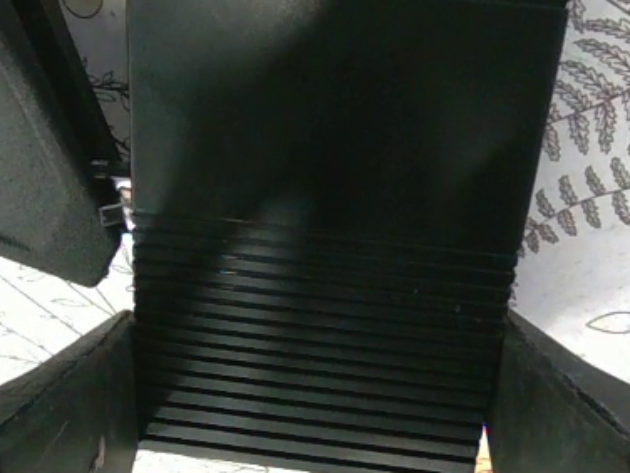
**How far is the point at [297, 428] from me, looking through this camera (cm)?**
13 cm

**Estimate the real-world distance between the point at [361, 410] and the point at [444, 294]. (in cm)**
3 cm

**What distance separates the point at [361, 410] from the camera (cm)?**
13 cm

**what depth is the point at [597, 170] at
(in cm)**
14 cm

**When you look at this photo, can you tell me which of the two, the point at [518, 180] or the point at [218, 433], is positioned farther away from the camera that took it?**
the point at [218, 433]

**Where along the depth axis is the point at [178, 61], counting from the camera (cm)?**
12 cm

